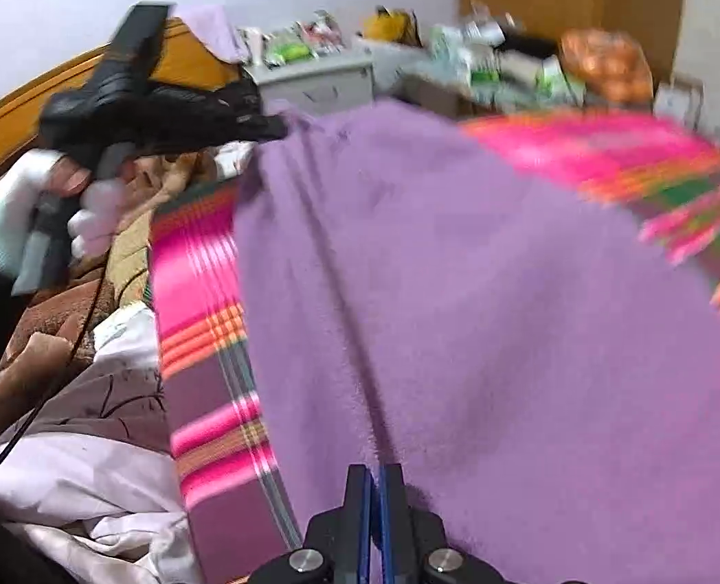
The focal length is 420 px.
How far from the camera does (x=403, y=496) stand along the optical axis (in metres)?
0.096

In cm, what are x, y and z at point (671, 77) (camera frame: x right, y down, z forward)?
(128.1, -99.6, 125.3)

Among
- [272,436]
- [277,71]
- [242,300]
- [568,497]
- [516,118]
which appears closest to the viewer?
[568,497]

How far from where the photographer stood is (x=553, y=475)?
133 mm

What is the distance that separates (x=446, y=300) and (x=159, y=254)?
0.202 m

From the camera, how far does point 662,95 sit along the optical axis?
1241 mm

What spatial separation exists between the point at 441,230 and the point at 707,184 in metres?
0.354

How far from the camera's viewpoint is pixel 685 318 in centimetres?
18.2

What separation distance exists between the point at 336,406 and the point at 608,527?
11.6 cm

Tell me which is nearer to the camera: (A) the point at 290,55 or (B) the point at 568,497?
(B) the point at 568,497

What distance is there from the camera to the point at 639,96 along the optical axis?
2.963ft

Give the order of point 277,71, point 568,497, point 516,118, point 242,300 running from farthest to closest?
point 277,71, point 516,118, point 242,300, point 568,497

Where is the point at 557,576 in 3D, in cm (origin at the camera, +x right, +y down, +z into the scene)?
(6.7, 9.2, 10.5)

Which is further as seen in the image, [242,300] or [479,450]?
[242,300]

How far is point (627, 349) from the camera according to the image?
170 mm

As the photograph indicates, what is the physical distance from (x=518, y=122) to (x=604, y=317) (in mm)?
309

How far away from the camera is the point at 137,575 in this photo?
0.170 metres

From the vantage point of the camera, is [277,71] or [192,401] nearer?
[192,401]

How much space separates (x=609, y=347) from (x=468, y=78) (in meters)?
1.021

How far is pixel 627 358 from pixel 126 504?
1.087ft

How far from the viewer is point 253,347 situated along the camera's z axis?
0.650ft

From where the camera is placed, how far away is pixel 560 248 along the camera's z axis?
0.706 feet

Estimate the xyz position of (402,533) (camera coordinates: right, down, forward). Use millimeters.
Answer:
(9, 53, 81)
